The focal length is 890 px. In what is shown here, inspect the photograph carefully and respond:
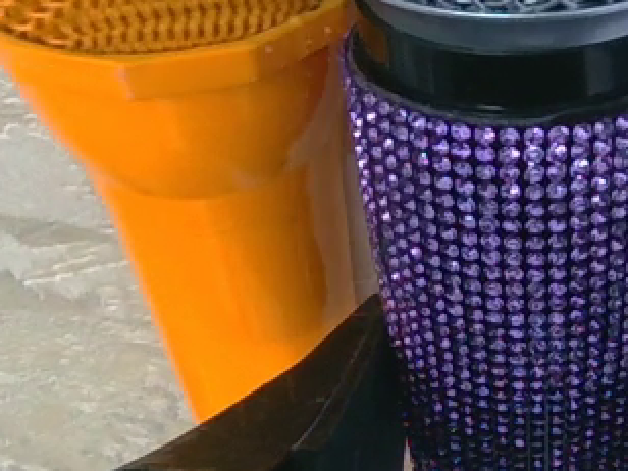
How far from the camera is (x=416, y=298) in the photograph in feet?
0.35

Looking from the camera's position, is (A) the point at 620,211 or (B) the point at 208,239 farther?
(B) the point at 208,239

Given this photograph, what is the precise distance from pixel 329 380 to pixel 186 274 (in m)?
0.03

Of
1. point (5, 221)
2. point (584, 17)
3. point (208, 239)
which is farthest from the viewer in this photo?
point (5, 221)

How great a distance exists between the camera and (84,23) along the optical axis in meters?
0.10

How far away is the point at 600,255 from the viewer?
0.10 meters

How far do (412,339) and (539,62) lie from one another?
0.04 metres

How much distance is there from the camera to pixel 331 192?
133 mm

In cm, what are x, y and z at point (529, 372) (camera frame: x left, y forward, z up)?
(-2.6, 10.6, -1.7)

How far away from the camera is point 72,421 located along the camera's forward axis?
0.764ft

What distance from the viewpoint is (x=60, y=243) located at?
0.629ft

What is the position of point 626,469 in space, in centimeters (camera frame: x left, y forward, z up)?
(-4.4, 12.0, -3.3)

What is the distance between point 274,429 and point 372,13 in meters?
0.04

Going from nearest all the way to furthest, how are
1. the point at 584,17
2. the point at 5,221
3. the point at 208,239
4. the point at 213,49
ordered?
the point at 584,17 < the point at 213,49 < the point at 208,239 < the point at 5,221

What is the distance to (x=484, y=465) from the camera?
0.390 feet

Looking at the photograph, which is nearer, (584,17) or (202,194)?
(584,17)

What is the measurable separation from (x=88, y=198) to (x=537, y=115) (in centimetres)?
11.6

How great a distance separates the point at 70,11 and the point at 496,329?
5.8cm

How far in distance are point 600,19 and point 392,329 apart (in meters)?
0.06

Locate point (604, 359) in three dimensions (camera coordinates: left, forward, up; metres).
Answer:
(-0.035, 0.105, -0.015)

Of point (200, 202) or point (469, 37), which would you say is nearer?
point (469, 37)

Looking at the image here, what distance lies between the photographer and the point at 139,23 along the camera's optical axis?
102 millimetres

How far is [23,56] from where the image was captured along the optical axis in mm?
104
